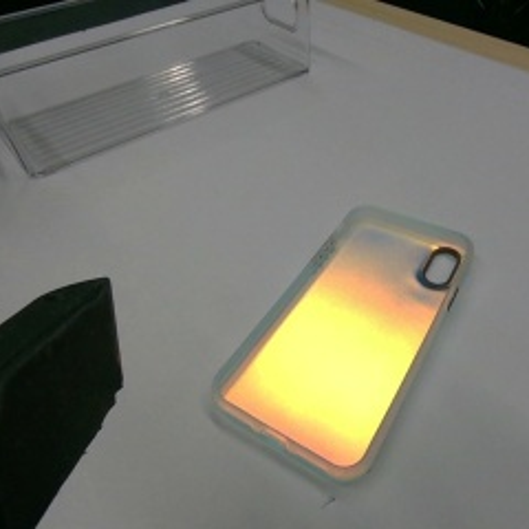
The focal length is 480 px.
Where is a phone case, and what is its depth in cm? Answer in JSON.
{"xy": [316, 375], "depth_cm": 21.6}
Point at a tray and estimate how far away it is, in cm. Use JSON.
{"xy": [67, 60], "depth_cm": 30.2}
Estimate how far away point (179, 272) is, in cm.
26.3
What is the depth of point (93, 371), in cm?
7.4
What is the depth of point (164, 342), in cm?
23.0
